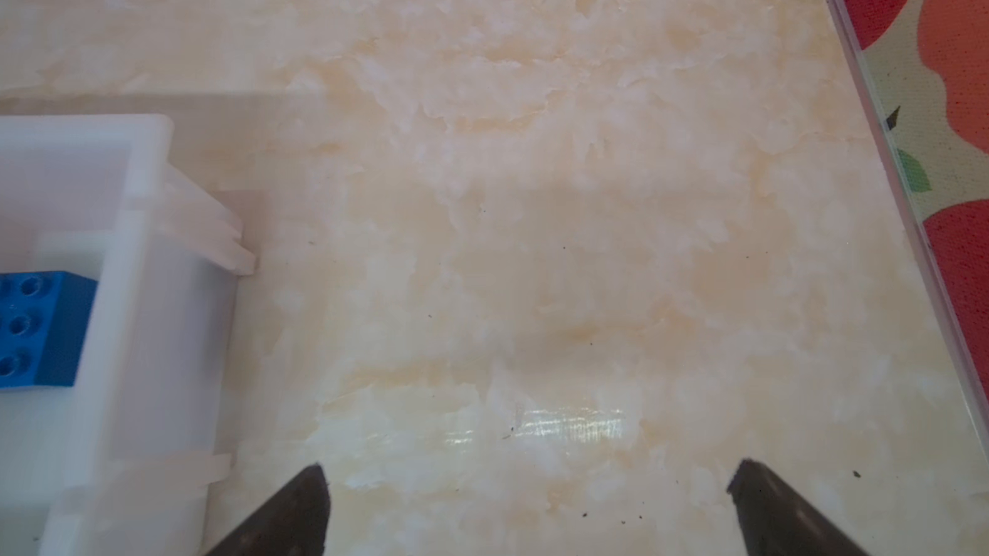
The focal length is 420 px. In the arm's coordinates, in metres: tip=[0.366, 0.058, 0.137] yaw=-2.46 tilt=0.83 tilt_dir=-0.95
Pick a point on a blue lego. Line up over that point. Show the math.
Blue lego: pixel (43, 323)
Where the gripper would land: (509, 450)
Gap right in the image ≈ -0.208 m
Gap up in the image ≈ 0.052 m
Image right, in the arm's axes = (cos(yaw), sin(yaw)) = (cos(-2.46), sin(-2.46)) = (-0.777, -0.630)
Image up, in the arm's axes = (-sin(yaw), cos(yaw)) = (0.630, -0.777)
Move = gap right * image right + gap up * image up = -0.208 * (-0.777, -0.630) + 0.052 * (0.630, -0.777) = (0.194, 0.091) m
New position = tip + move = (0.366, 0.058) + (0.194, 0.091) = (0.560, 0.149) m
Length of the move = sqrt(0.194^2 + 0.091^2) = 0.214 m
Lined up already (within 0.02 m)? 0.214 >= 0.02, so no
